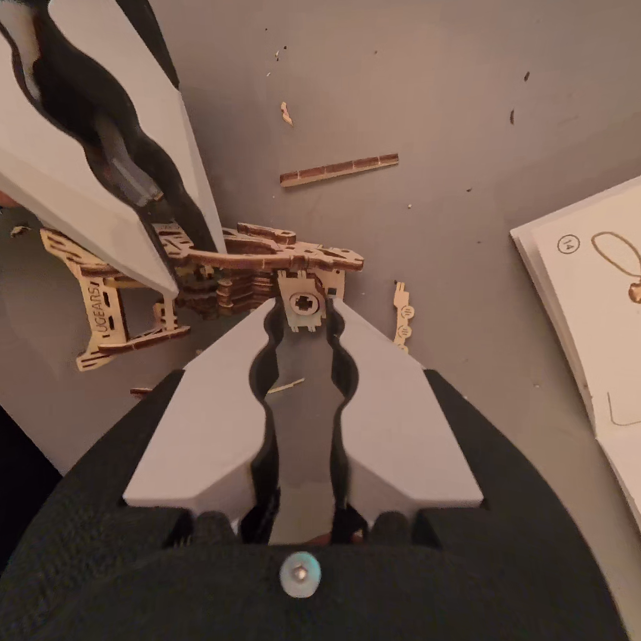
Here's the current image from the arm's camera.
**Question:** How far away does the point at x=216, y=562 sit from the point where this was shot? Report lengths in centimetres. Roughly is fine.
**Answer:** roughly 5cm

**Question:** Is the point at x=511, y=163 nearer the camera than the point at x=47, y=417, or is it the reverse?
**Answer:** the point at x=511, y=163

**Question:** Of the grey table near x=472, y=32 and the point at x=147, y=157, which is a longer way from the camera?
**Answer:** the grey table near x=472, y=32

